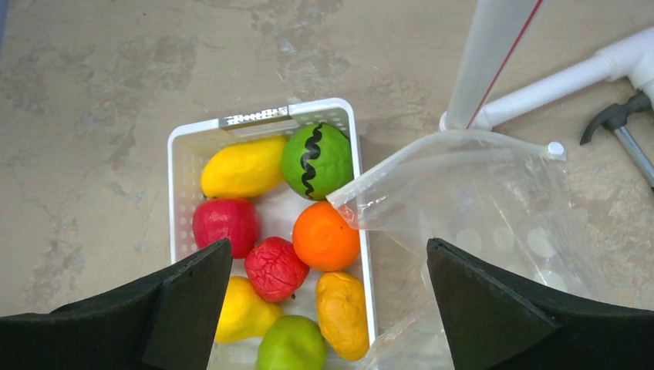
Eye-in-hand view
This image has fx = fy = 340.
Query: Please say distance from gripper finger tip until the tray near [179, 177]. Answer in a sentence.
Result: The tray near [179, 177] lies roughly 283mm from the fingertips.
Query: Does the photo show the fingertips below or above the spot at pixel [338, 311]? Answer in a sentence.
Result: In the photo, the fingertips are above the spot at pixel [338, 311].
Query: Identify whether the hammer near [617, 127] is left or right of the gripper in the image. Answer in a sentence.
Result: To line up with the hammer near [617, 127], the gripper must shift right.
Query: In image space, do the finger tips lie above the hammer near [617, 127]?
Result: No.
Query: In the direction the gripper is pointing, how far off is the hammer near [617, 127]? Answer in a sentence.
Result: Ignoring sideways offset, the hammer near [617, 127] is ahead of the fingertips along the tool axis by 182mm.
